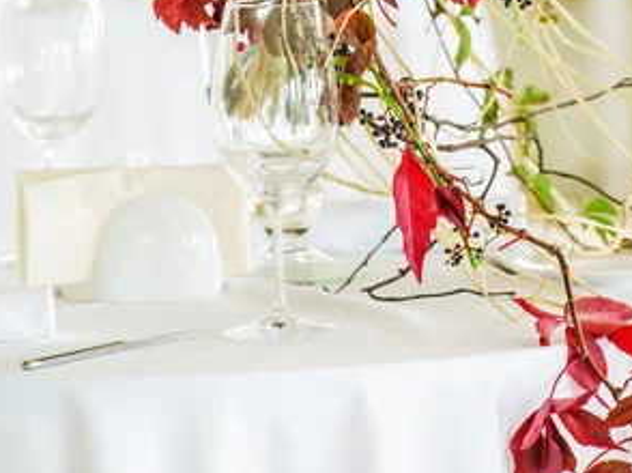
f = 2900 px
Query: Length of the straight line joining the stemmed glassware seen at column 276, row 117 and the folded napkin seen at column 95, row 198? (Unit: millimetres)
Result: ~212 millimetres
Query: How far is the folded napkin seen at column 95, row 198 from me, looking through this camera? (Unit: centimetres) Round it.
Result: ~181 centimetres
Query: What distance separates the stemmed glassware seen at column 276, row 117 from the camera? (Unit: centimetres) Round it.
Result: ~165 centimetres
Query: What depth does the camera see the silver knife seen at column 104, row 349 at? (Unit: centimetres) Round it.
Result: ~165 centimetres
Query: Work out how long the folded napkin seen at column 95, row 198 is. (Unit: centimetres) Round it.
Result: ~14 centimetres
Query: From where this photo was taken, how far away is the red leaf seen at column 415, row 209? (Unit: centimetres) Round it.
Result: ~165 centimetres
